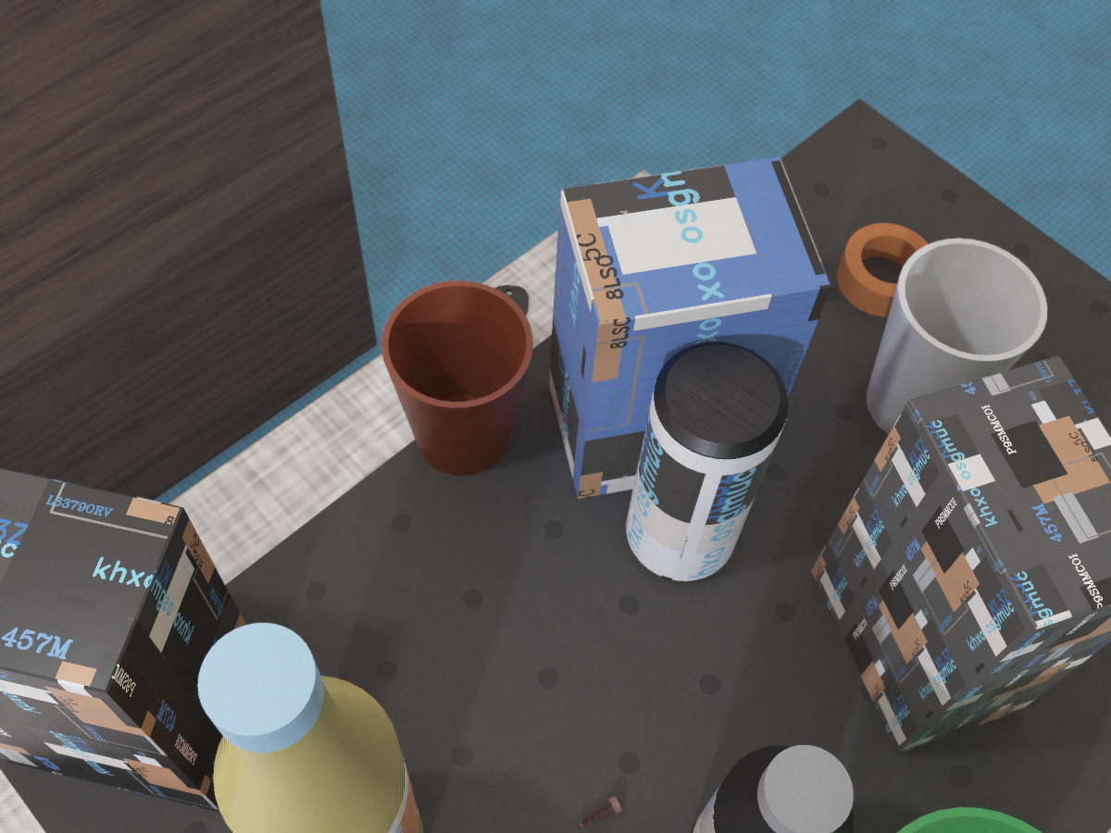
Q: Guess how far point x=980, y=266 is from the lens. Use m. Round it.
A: ~0.58 metres.
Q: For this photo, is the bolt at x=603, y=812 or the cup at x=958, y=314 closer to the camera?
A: The bolt.
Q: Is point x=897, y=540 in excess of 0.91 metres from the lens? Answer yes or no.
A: No.
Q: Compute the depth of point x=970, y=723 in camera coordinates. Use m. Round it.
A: ~0.54 metres.
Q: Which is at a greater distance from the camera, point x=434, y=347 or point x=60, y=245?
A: Point x=60, y=245.
